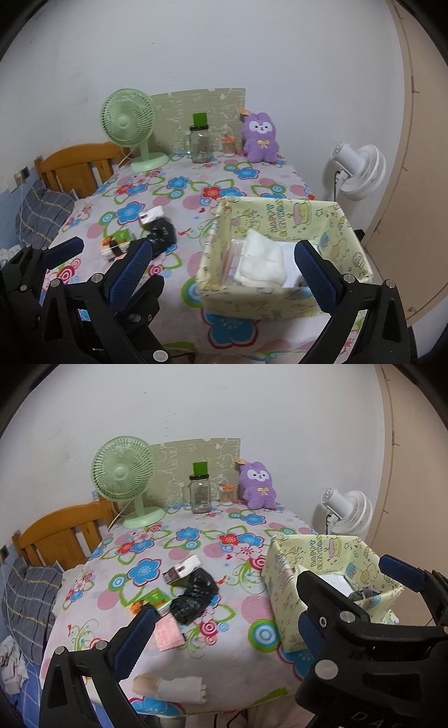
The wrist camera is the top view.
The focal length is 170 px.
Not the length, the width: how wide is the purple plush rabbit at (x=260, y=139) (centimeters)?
12.5 centimetres.
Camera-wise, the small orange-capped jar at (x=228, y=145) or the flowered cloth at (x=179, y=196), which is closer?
The flowered cloth.
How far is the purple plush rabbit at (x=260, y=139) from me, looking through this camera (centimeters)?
60.6 centimetres.
